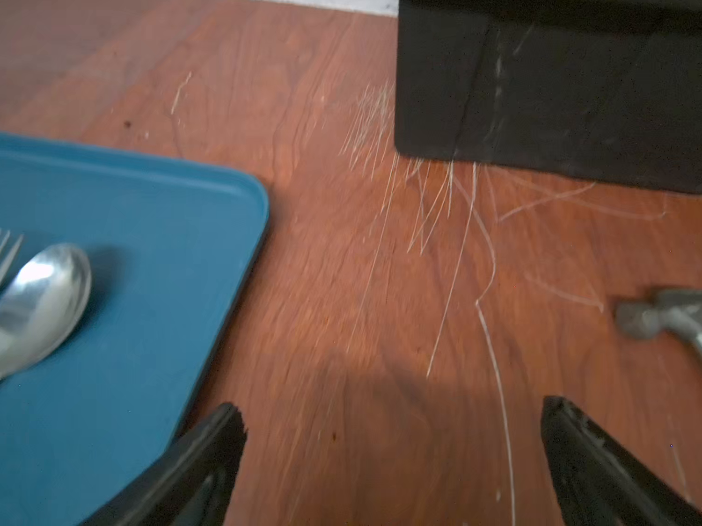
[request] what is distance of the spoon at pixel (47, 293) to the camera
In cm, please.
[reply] About 13.9 cm
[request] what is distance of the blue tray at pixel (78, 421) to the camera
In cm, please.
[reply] About 12.4 cm
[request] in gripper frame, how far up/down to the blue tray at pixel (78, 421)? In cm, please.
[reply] 2.8 cm down
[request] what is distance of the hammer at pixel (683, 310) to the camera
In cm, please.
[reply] About 14.9 cm
